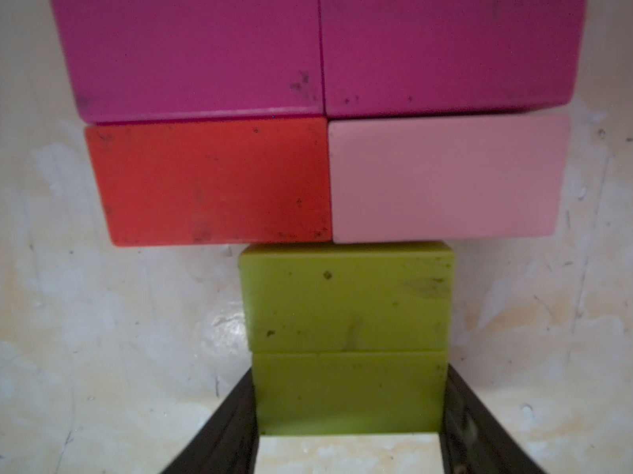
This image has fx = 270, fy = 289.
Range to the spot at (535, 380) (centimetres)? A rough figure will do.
I'd say 9 cm.

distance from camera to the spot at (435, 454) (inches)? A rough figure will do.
The camera is 4 in from the spot at (435, 454).

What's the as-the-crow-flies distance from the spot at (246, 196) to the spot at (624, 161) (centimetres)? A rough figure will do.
~11 cm

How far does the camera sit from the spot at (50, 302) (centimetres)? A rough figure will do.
About 10 cm.

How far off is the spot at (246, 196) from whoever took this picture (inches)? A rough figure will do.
3 in or so.

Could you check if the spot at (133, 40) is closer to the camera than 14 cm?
yep

